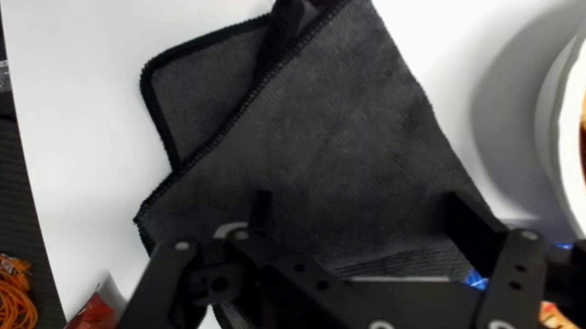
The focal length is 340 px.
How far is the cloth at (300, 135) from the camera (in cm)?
17.3
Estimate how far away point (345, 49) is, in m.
0.154
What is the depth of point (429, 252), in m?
0.169
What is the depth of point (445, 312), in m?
0.084
